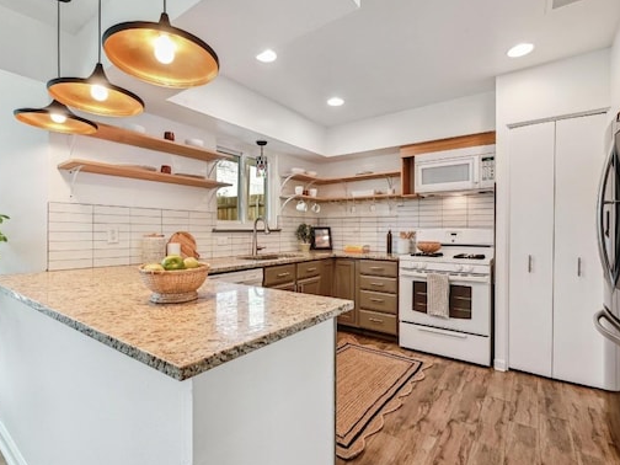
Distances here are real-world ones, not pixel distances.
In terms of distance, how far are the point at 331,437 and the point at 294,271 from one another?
2079 millimetres

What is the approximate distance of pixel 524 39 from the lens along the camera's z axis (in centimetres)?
237

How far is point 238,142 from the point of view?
3.58 meters

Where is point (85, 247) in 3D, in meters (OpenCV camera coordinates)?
(-1.64, 0.11, 2.33)

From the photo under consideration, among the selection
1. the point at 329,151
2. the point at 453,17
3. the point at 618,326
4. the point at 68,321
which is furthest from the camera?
the point at 329,151

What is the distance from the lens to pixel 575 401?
7.72 ft

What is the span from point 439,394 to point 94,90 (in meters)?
2.74

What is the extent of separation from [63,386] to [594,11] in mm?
3419

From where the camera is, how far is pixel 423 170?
3555 mm

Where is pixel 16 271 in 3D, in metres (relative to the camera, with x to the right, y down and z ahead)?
(-1.98, 0.26, 2.14)

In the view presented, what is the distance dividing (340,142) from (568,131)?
2305 mm

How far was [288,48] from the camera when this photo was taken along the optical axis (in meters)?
2.43

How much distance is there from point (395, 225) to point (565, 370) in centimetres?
207

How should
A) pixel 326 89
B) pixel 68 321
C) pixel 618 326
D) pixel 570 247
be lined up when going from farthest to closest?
pixel 326 89
pixel 570 247
pixel 618 326
pixel 68 321

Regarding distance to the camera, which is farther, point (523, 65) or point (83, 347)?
point (523, 65)

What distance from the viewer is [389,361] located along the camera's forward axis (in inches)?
118

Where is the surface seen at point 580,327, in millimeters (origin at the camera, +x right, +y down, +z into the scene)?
(2021, 716, 2580)

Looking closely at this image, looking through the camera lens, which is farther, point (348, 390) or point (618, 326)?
point (348, 390)

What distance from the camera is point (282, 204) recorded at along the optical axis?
410 centimetres

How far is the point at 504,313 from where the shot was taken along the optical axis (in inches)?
111

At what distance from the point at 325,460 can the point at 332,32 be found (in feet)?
8.01

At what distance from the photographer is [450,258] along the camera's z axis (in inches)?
123

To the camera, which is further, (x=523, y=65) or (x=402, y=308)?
(x=402, y=308)
